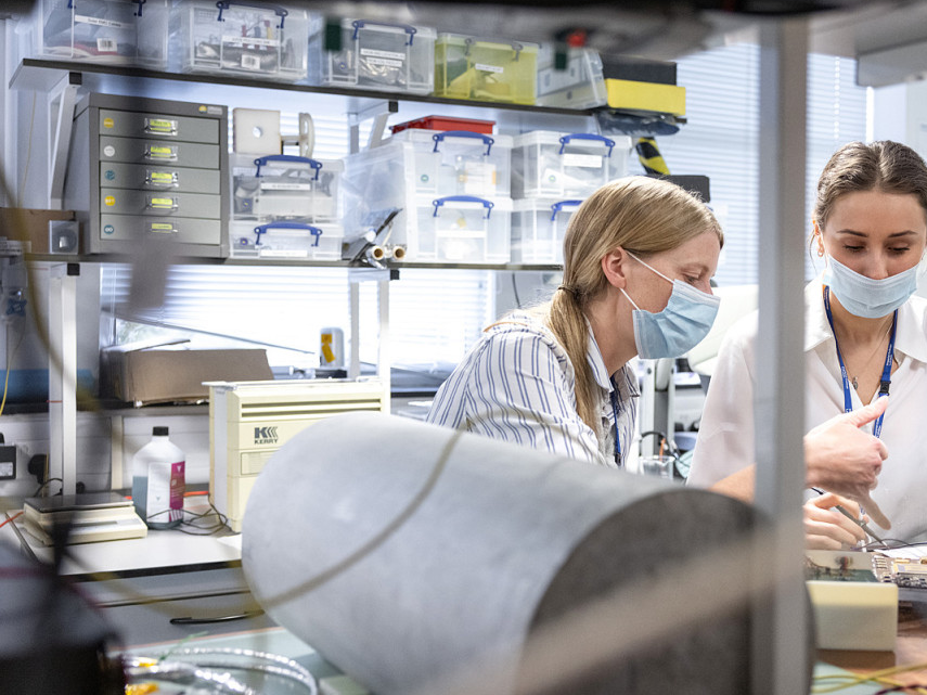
Q1. From the blue lanyard @ (844, 369), how far is the spot at pixel (601, 139)? Tell me briefly.
A1. About 1.41 m apart.

Q2. Please tell me the depth of the spot at pixel (601, 139) as seen from the camera. Tell me briefly.
A2. About 4.01 m.

Q3. which is deeper the blue lanyard @ (844, 369) or the cardboard box @ (175, 372)
Tell me briefly.
A3. The cardboard box is further away.

Q4. At what distance from the camera does the spot at pixel (398, 540) appear? Tell me briefly.
A4. Roughly 1.74 m from the viewpoint.

Q5. In terms of distance from the camera, does the spot at pixel (171, 478) exceed the spot at pixel (845, 272)? Yes or no?
A5. Yes.

Q6. Estimate, in the real 3D scene, the distance from the spot at pixel (171, 478) to the cardboard box @ (175, 372). Tell me briefly.
A6. Somewhere around 0.38 m.

